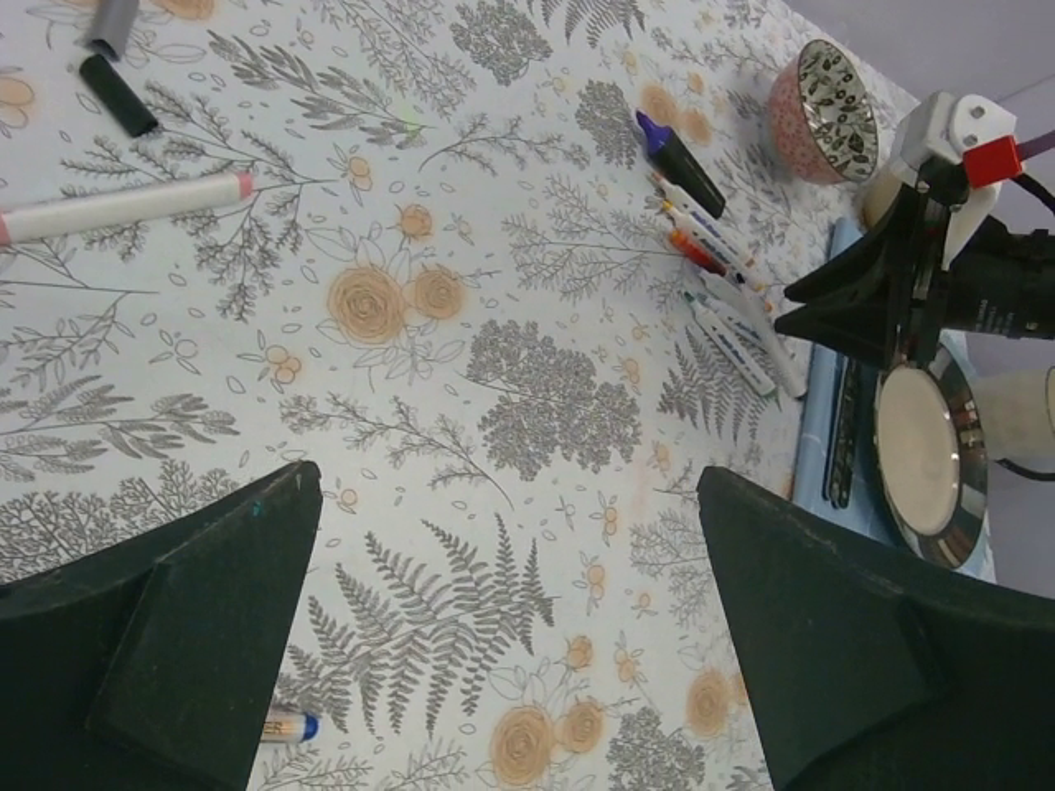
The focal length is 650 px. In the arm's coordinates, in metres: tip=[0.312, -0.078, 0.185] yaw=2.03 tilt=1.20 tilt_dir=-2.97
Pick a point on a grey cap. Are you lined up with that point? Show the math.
Grey cap: at (116, 33)
Spot straight below the gripper: (286, 510)
Offset right in the image ≈ -0.089 m
Offset up in the image ≈ 0.187 m
Image right, in the arm's axes = (cos(yaw), sin(yaw)) = (cos(2.03), sin(2.03)) = (-0.443, 0.896)
Image up, in the arm's axes = (-sin(yaw), cos(yaw)) = (-0.896, -0.443)
Move = offset right * image right + offset up * image up = -0.089 * (-0.443, 0.896) + 0.187 * (-0.896, -0.443) = (-0.128, -0.163) m
New position = tip + move = (0.312, -0.078) + (-0.128, -0.163) = (0.184, -0.241) m
Length of the move = sqrt((-0.128)^2 + (-0.163)^2) = 0.207 m
Lined up (within 0.02 m)? 0.207 >= 0.02, so no
